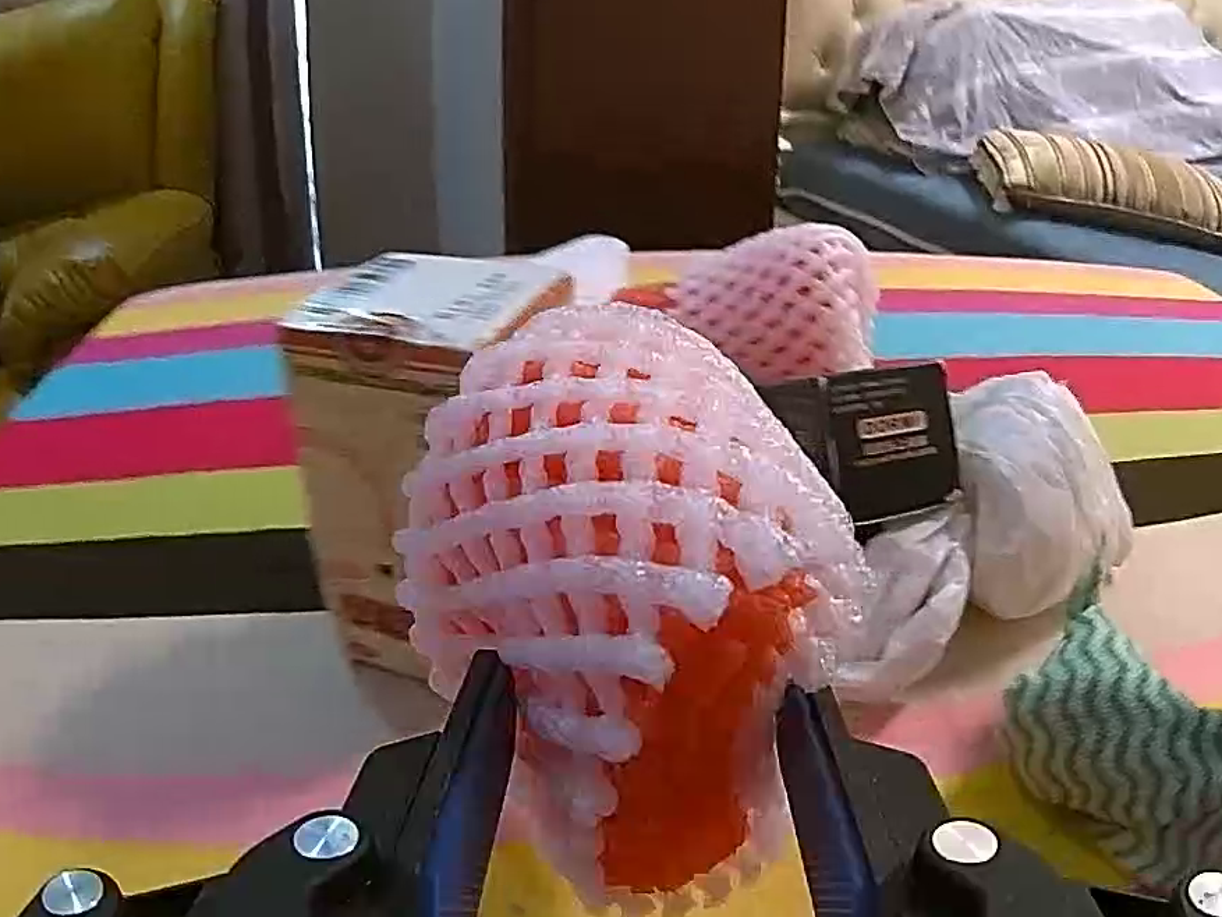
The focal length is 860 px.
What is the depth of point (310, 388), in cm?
17.5
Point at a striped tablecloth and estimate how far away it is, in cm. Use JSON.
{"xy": [84, 524], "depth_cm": 27.2}
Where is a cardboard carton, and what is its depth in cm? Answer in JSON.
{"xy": [362, 413], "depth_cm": 17.3}
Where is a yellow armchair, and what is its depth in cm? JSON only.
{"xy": [56, 106], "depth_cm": 112.2}
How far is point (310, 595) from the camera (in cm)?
24.5
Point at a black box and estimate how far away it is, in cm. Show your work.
Location: (885, 427)
Edge pixels: (850, 371), (874, 534)
Size in the image = √((874 − 850)² + (534 − 371)²) = 165 px
Real size ≈ 4.3 cm
Distance = focal length × real size ÷ size in the image = 860 × 4.3 ÷ 165 = 22.4 cm
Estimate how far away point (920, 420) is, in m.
0.218
